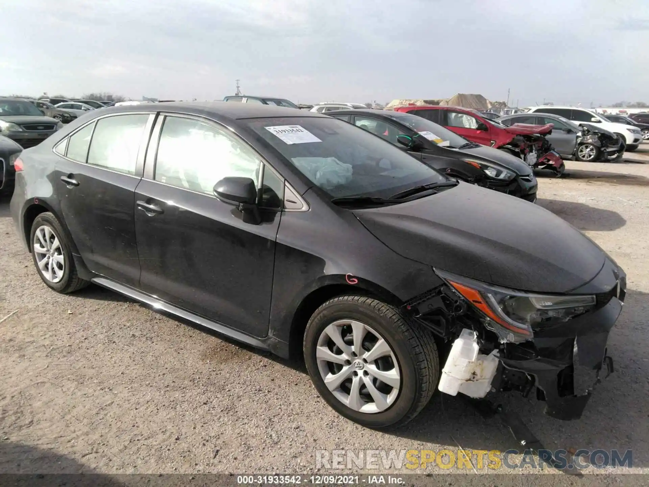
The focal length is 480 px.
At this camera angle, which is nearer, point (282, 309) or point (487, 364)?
point (487, 364)

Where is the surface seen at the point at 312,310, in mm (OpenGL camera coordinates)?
(-72, -388, -2801)

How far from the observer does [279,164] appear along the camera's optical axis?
9.44 feet

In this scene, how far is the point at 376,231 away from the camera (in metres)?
2.57

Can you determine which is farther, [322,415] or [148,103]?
[148,103]

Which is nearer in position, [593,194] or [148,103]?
[148,103]

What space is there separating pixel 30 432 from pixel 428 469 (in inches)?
82.7

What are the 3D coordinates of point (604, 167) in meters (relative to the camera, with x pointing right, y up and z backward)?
(8.31, 2.25, -14.28)

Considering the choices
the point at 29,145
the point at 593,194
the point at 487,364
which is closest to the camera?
the point at 487,364

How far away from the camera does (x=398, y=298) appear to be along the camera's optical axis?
7.80 ft

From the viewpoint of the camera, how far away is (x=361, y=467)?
2404mm

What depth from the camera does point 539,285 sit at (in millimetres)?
2354

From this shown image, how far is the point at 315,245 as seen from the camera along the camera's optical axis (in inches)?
104

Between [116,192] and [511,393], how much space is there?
9.70 ft

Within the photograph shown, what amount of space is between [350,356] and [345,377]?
0.14 meters

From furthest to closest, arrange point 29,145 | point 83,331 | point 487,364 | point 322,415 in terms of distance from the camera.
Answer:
point 29,145 > point 83,331 > point 322,415 > point 487,364

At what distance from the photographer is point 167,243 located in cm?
320

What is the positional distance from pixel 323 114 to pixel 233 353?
222 centimetres

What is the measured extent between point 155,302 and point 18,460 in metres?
1.27

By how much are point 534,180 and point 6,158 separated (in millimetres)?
8048

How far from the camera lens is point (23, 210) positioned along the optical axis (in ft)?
14.0

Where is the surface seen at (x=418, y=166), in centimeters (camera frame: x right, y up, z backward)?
(74, 61, -378)

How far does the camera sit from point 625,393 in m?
2.97
